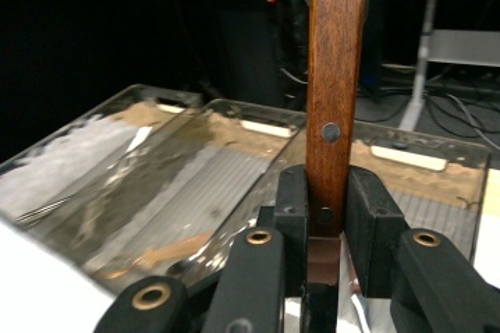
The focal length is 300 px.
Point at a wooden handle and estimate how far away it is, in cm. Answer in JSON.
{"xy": [334, 14], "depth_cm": 7.6}
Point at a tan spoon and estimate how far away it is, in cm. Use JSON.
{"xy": [187, 247], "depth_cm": 32.2}
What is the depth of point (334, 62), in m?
0.080
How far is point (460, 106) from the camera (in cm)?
155.4
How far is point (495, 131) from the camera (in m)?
1.384
